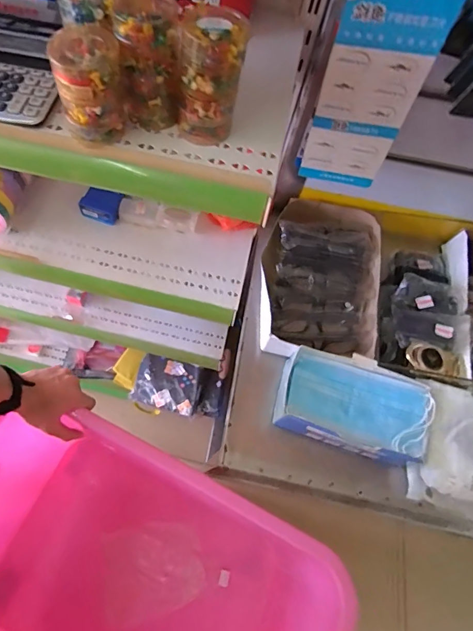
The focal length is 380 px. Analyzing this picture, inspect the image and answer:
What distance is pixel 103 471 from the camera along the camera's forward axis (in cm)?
78.9

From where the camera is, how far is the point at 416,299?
61.7cm

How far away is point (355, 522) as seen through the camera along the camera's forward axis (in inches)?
46.24

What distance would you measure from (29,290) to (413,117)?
2.962 feet

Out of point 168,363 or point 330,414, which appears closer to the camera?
point 330,414

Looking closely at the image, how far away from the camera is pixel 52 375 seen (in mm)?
546

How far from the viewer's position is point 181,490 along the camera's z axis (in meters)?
0.76

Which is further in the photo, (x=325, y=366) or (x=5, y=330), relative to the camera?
(x=5, y=330)

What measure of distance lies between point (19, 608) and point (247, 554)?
1.359 ft

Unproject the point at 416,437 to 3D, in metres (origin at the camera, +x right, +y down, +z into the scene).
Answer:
(0.226, 0.152, 0.527)

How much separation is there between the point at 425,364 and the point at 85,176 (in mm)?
526

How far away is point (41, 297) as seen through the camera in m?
0.94

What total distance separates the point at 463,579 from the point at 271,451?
50.91 inches

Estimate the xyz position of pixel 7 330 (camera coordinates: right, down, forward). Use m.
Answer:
(-0.765, 0.046, 1.209)

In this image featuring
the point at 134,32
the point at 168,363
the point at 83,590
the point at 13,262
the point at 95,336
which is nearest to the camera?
the point at 134,32

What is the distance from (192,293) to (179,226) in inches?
5.41

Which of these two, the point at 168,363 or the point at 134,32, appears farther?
the point at 168,363

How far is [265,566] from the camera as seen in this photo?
0.72m

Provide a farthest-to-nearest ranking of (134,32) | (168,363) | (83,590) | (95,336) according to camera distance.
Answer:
(168,363)
(95,336)
(83,590)
(134,32)

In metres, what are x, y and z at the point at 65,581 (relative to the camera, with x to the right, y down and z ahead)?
(-0.318, 0.484, 0.714)

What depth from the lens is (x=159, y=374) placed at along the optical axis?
111.5cm

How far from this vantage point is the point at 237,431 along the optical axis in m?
0.56

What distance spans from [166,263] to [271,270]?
18.7 cm
